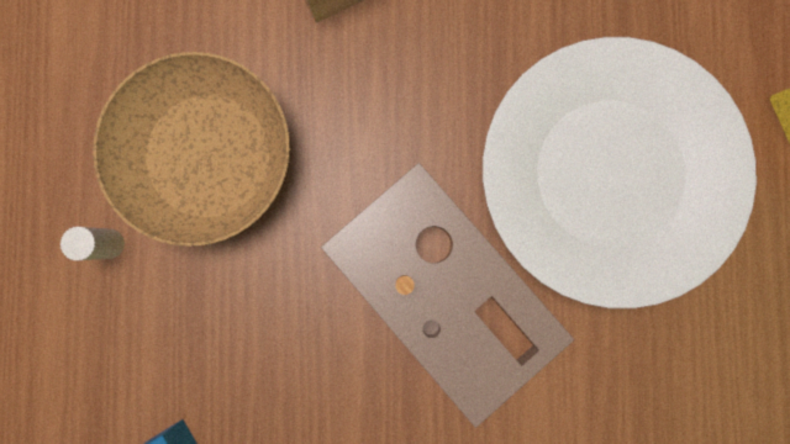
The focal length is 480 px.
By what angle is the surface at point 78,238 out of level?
roughly 0°

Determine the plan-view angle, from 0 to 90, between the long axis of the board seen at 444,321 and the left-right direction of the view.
roughly 49°

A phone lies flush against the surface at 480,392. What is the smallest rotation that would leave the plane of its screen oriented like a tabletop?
roughly 0°

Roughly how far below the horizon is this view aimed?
roughly 87°

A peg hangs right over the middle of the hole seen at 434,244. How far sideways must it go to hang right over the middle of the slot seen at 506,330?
roughly 2.6 inches

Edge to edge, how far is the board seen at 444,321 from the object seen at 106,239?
roughly 4.9 inches

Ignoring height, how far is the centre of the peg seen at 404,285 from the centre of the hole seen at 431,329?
roughly 1.2 inches

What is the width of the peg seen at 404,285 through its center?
roughly 0.4 inches

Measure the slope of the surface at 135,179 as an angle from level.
roughly 50°

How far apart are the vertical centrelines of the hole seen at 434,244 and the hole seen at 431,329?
roughly 2.0 inches

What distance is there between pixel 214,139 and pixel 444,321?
roughly 7.1 inches

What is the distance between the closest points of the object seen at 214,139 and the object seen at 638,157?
roughly 4.5 inches

